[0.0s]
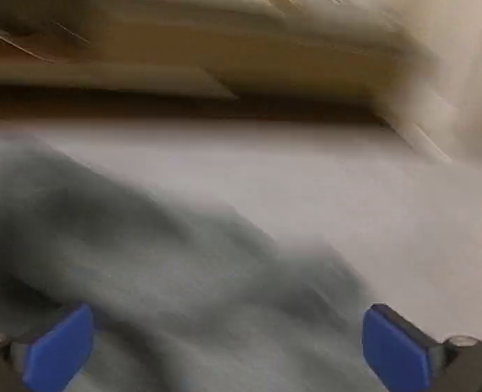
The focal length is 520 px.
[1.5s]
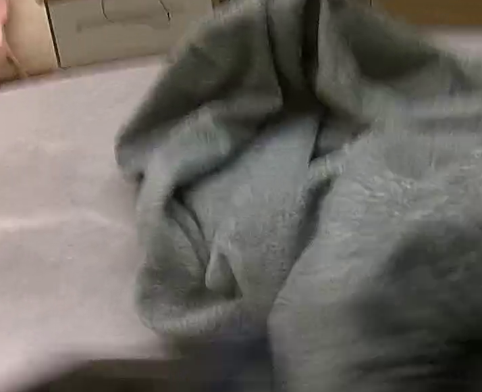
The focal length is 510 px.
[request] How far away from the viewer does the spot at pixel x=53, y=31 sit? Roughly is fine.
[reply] 1.7 m
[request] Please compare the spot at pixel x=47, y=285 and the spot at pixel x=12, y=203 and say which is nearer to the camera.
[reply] the spot at pixel x=47, y=285
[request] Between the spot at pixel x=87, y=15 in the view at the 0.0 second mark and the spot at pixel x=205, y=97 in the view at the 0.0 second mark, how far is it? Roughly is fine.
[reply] 0.5 m
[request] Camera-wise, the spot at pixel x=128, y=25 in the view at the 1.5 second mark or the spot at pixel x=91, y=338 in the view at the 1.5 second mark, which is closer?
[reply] the spot at pixel x=91, y=338 in the view at the 1.5 second mark
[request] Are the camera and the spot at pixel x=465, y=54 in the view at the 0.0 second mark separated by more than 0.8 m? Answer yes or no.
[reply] yes
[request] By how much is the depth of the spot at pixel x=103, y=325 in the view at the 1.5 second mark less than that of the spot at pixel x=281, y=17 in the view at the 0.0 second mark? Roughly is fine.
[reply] 1.4 m
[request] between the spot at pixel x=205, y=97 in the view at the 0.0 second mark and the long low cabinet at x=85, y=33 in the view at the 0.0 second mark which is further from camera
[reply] the spot at pixel x=205, y=97 in the view at the 0.0 second mark
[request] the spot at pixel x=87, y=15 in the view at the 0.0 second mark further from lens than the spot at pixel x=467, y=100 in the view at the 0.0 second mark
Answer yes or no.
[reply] no
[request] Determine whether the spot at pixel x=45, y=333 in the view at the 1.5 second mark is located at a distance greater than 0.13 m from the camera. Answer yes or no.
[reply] yes
